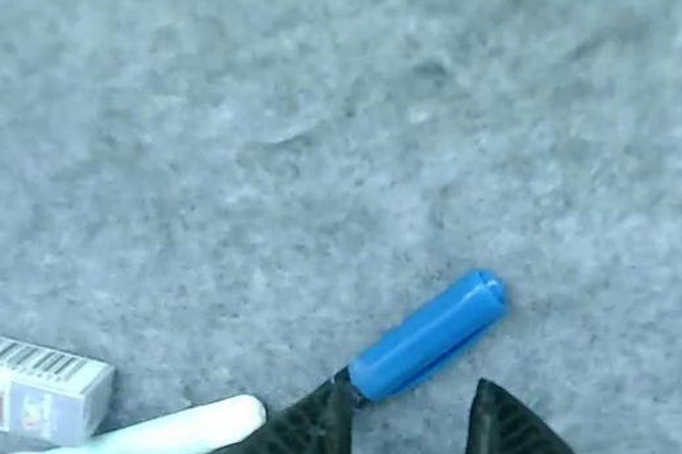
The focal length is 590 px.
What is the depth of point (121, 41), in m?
0.132
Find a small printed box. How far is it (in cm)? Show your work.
Location: (32, 385)
Opposite edges: (17, 433), (38, 345)
Apparent size = sqrt((38 - 17)**2 + (433 - 345)**2) = 90 px
Actual size ~ 2.3 cm
Depth = focal length * actual size / apparent size = 590 * 2.3 / 90 = 15.1 cm
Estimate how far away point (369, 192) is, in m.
0.140
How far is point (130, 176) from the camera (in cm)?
14.4
